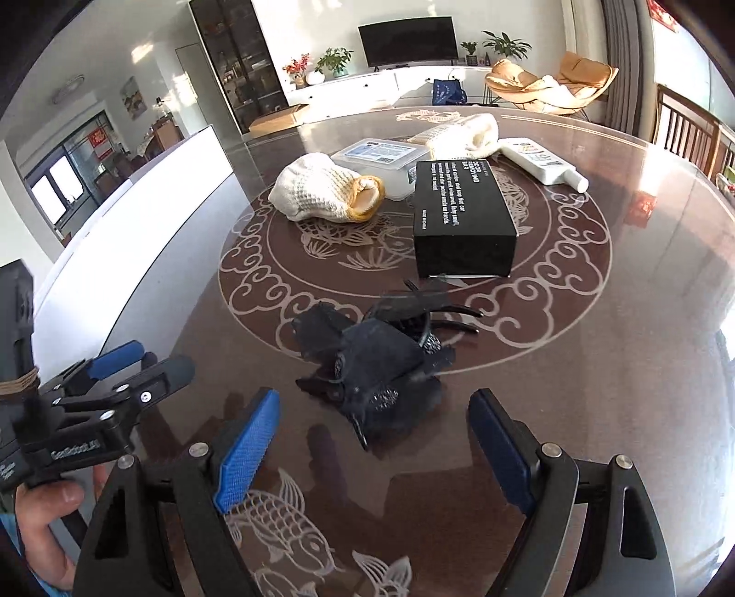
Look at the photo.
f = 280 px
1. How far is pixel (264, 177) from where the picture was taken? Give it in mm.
341 millimetres from the camera.
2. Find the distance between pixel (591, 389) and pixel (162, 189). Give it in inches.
About 18.8 inches apart.
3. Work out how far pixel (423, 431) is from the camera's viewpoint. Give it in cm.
Estimated at 12.1 centimetres.
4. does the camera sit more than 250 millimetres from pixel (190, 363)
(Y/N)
N
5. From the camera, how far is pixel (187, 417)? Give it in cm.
Maybe 14.8 centimetres.
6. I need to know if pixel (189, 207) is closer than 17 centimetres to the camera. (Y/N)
N
